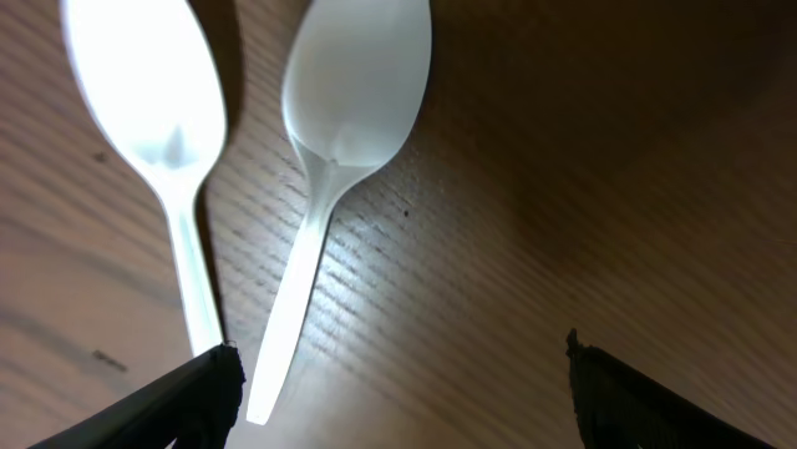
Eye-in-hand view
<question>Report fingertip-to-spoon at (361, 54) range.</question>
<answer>8.3 cm</answer>
